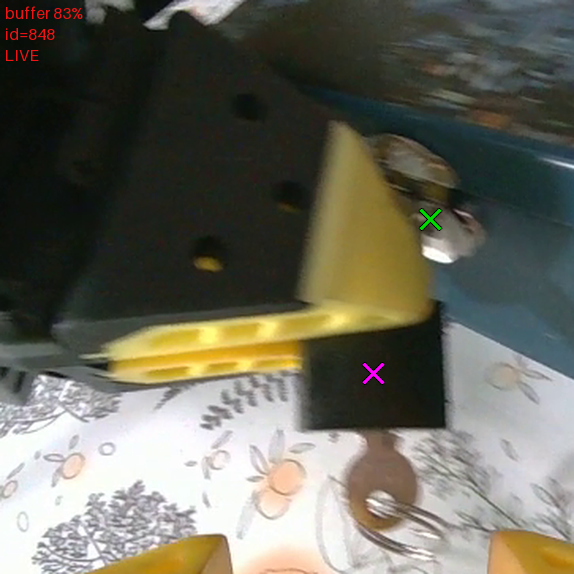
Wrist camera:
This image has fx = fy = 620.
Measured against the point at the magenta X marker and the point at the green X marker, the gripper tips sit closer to the point at the magenta X marker.
